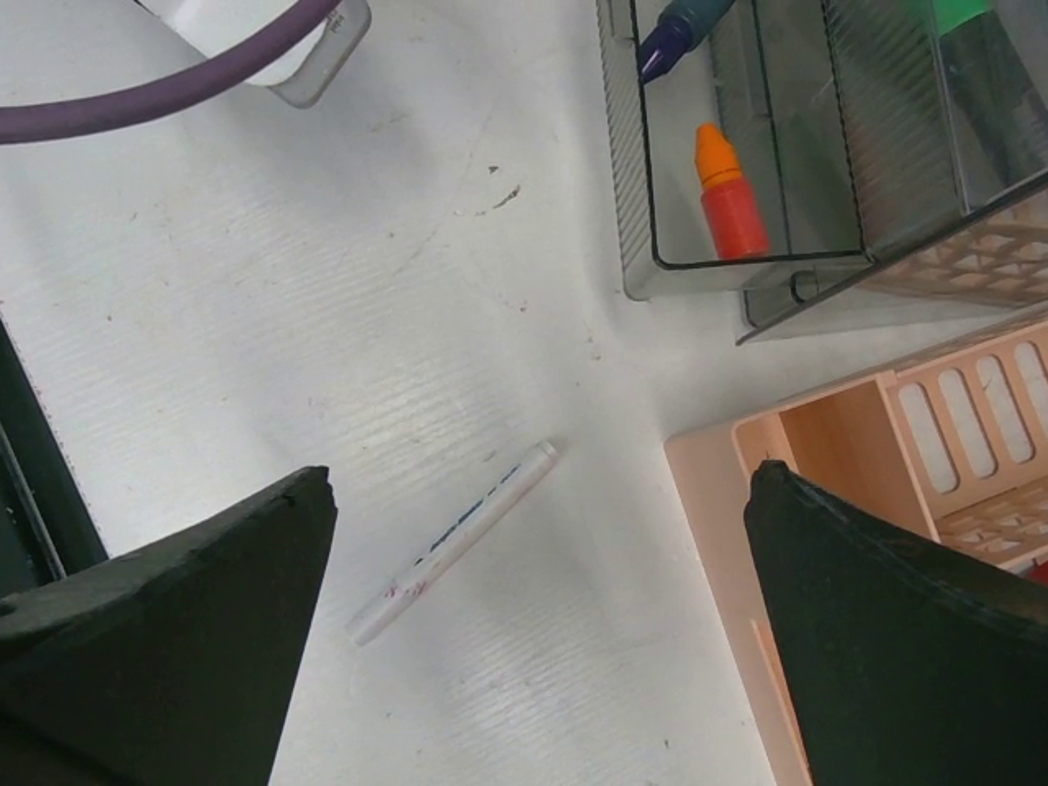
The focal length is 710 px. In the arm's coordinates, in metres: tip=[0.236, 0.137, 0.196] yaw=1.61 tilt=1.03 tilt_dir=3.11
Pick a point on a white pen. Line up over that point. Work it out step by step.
White pen: at (523, 475)
Where the gripper would land: (498, 495)
Gap right in the picture ≈ 0.010 m
Gap up in the picture ≈ 0.010 m
Picture right, in the arm's axes = (cos(yaw), sin(yaw)) = (cos(1.61), sin(1.61)) = (-0.039, 0.999)
Picture up, in the arm's axes = (-sin(yaw), cos(yaw)) = (-0.999, -0.039)
Move = gap right × picture right + gap up × picture up = 0.010 × (-0.039, 0.999) + 0.010 × (-0.999, -0.039) = (-0.010, 0.010) m
Goal = tip + move = (0.236, 0.137) + (-0.010, 0.010) = (0.226, 0.147) m
Length of the move = √((-0.010)² + 0.010²) = 0.014 m
Lined up before the move (within 0.02 m)? 0.014 < 0.02, so yes
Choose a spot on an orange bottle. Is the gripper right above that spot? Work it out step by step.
Orange bottle: at (731, 200)
Where the gripper would land: (498, 495)
Gap right in the picture ≈ 0.088 m
Gap up in the picture ≈ 0.116 m
Picture right, in the arm's axes = (cos(yaw), sin(yaw)) = (cos(1.61), sin(1.61)) = (-0.039, 0.999)
Picture up, in the arm's axes = (-sin(yaw), cos(yaw)) = (-0.999, -0.039)
Move = gap right × picture right + gap up × picture up = 0.088 × (-0.039, 0.999) + 0.116 × (-0.999, -0.039) = (-0.119, 0.083) m
Goal = tip + move = (0.236, 0.137) + (-0.119, 0.083) = (0.117, 0.220) m
Length of the move = √((-0.119)² + 0.083²) = 0.145 m
Lined up (within 0.02 m)? 0.145 ≥ 0.02, so no
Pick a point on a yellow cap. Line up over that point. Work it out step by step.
Yellow cap: at (716, 156)
Where the gripper would land: (498, 495)
Gap right in the picture ≈ 0.082 m
Gap up in the picture ≈ 0.135 m
Picture right, in the arm's axes = (cos(yaw), sin(yaw)) = (cos(1.61), sin(1.61)) = (-0.039, 0.999)
Picture up, in the arm's axes = (-sin(yaw), cos(yaw)) = (-0.999, -0.039)
Move = gap right × picture right + gap up × picture up = 0.082 × (-0.039, 0.999) + 0.135 × (-0.999, -0.039) = (-0.138, 0.077) m
Goal = tip + move = (0.236, 0.137) + (-0.138, 0.077) = (0.098, 0.214) m
Length of the move = √((-0.138)² + 0.077²) = 0.158 m
Lined up before the move (within 0.02 m)? 0.158 ≥ 0.02, so no
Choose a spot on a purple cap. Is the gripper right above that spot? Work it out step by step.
Purple cap: at (668, 41)
Where the gripper would land: (498, 495)
Gap right in the picture ≈ 0.064 m
Gap up in the picture ≈ 0.184 m
Picture right, in the arm's axes = (cos(yaw), sin(yaw)) = (cos(1.61), sin(1.61)) = (-0.039, 0.999)
Picture up, in the arm's axes = (-sin(yaw), cos(yaw)) = (-0.999, -0.039)
Move = gap right × picture right + gap up × picture up = 0.064 × (-0.039, 0.999) + 0.184 × (-0.999, -0.039) = (-0.186, 0.057) m
Goal = tip + move = (0.236, 0.137) + (-0.186, 0.057) = (0.050, 0.194) m
Length of the move = √((-0.186)² + 0.057²) = 0.195 m
Lined up (within 0.02 m)? 0.195 ≥ 0.02, so no
